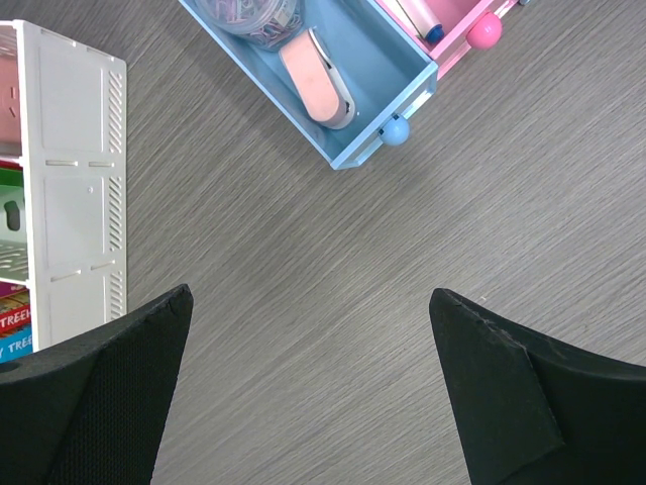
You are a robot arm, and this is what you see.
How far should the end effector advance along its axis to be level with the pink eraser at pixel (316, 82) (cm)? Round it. roughly 15 centimeters
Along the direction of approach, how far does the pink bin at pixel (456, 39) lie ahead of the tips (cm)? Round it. roughly 13 centimeters
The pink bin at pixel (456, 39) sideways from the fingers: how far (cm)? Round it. 7 centimeters to the right
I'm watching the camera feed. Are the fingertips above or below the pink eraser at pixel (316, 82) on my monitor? below
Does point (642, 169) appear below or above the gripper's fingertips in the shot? above
